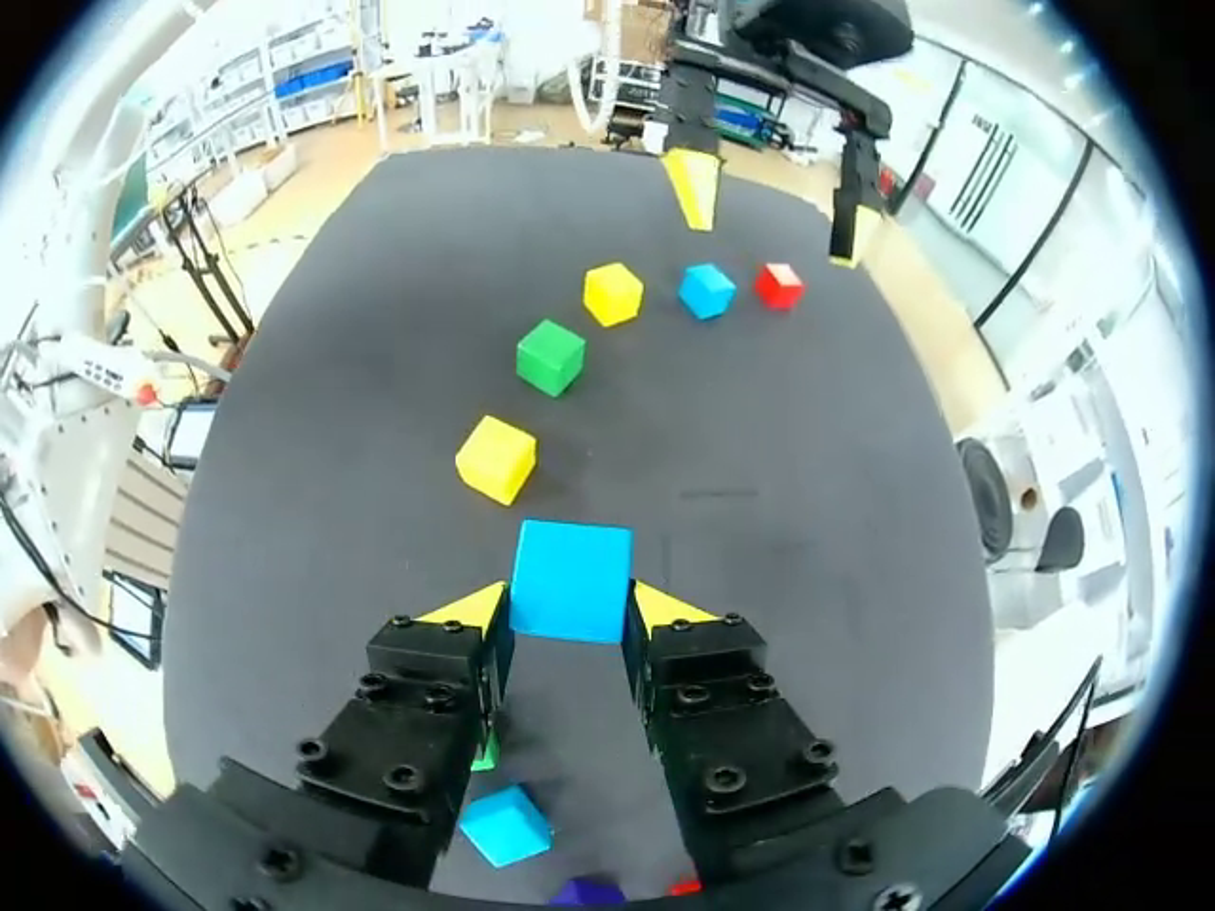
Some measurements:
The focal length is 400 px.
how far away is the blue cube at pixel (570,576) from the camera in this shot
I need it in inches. It's 4.0 inches away.
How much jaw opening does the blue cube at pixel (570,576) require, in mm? I'd put it at 30 millimetres.
